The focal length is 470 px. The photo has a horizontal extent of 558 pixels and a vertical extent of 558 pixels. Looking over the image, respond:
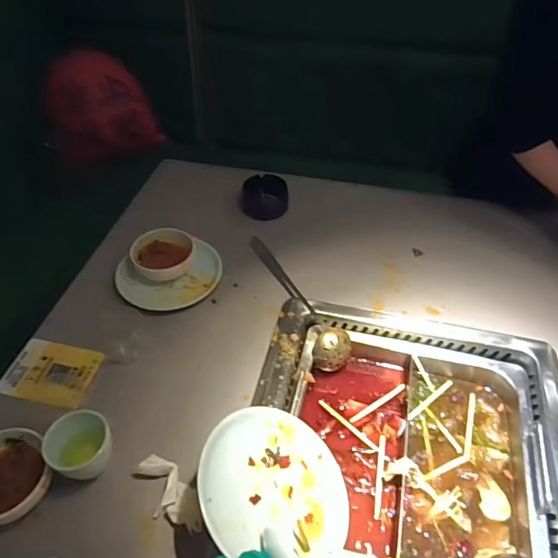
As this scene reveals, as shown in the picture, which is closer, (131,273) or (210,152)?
(131,273)

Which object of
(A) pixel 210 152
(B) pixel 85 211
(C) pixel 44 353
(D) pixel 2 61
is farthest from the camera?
(A) pixel 210 152

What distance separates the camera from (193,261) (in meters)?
0.836

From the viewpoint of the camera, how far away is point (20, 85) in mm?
1508

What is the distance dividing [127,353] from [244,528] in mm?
357

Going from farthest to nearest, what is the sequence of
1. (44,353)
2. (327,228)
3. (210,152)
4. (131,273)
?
(210,152) → (327,228) → (131,273) → (44,353)

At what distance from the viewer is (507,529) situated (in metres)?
0.606

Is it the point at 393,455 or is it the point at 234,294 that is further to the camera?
the point at 234,294

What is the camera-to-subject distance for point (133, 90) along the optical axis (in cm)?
165.9

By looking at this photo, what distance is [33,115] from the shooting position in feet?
5.000

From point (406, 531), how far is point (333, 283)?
388mm

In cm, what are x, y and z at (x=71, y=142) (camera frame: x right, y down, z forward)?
(-71.2, -46.9, 161.9)

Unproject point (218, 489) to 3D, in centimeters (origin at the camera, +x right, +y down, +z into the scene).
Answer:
(-6.2, 21.7, 48.7)

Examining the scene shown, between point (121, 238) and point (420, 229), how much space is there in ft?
1.896

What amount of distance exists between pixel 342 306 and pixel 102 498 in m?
0.438

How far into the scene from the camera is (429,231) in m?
0.939

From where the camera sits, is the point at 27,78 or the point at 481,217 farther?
the point at 27,78

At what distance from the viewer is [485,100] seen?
107.3cm

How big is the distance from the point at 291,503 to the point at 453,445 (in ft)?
0.949

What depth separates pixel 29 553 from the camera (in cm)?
54.5

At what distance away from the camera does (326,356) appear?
728 mm

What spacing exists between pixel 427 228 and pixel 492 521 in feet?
1.744

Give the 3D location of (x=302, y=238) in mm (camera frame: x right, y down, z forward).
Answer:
(46, -78, 919)
